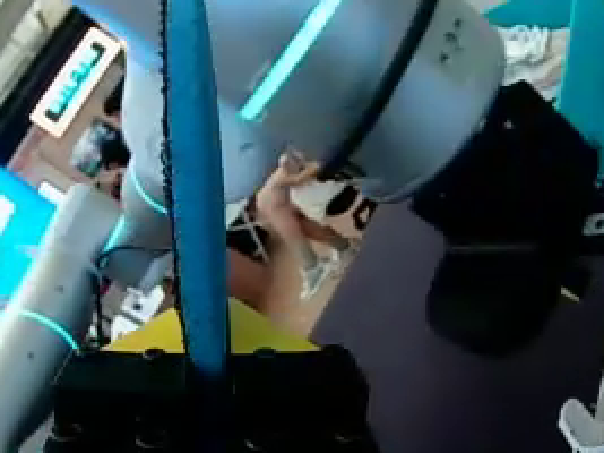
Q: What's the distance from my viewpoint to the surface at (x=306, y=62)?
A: 14.8 cm
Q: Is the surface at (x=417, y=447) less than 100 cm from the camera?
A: yep
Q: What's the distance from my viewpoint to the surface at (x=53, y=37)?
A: 600.2 cm
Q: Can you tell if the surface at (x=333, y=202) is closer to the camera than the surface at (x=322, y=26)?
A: nope
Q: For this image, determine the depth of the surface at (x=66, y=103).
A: 619.1 cm
